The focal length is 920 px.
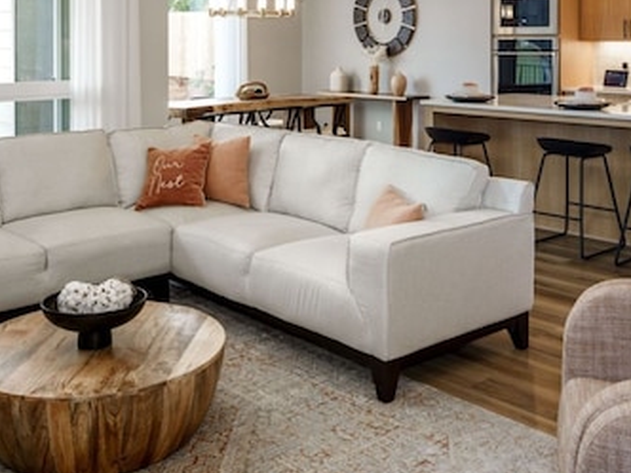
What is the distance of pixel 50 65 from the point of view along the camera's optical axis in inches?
234

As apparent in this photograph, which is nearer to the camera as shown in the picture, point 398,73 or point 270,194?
point 270,194

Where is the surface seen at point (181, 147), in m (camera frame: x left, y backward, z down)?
(0.77, -5.34, -0.52)

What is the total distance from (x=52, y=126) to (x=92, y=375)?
3.39 m

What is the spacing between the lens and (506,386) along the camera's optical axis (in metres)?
3.70

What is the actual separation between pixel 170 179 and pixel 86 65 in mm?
1305

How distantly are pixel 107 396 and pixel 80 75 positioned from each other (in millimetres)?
3454

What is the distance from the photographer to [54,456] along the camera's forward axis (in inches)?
113

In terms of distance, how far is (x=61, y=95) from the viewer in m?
5.92

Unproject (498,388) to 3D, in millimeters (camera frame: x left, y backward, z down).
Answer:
(-730, -3683, 604)

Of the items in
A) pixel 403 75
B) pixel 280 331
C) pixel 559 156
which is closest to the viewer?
pixel 280 331

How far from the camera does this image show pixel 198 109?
25.8ft

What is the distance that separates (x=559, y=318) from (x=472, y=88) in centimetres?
278

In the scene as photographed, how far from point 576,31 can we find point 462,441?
6516 mm

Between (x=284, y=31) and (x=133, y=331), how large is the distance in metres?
8.06

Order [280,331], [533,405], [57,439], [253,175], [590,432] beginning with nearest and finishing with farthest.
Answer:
[590,432], [57,439], [533,405], [280,331], [253,175]

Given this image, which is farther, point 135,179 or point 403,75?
point 403,75

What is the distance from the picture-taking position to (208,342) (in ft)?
10.7

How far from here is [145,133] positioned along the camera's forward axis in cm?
532

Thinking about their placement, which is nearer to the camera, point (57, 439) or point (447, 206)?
point (57, 439)

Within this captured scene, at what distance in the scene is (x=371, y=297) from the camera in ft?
11.5

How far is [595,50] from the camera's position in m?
9.00

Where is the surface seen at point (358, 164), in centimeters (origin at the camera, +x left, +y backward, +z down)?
(-21, -459, -36)
